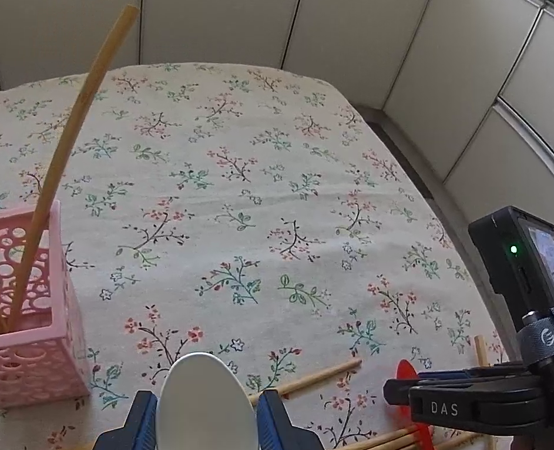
Judging by depth only, is the spot at pixel x=332, y=276 nearer to the viewer than the spot at pixel x=298, y=414?
No
Next: the spot at pixel x=491, y=388 or the spot at pixel x=285, y=103, which is closer to the camera?
The spot at pixel x=491, y=388
I need to know: is the spot at pixel x=187, y=390 nearer the camera than the spot at pixel x=174, y=161 is?
Yes
I'd like the distance from the camera to the spot at pixel x=121, y=110. (in mm)
413 millimeters
Now find how far the spot at pixel x=491, y=388 is from the spot at pixel x=298, y=414. (in mm)
135 millimeters
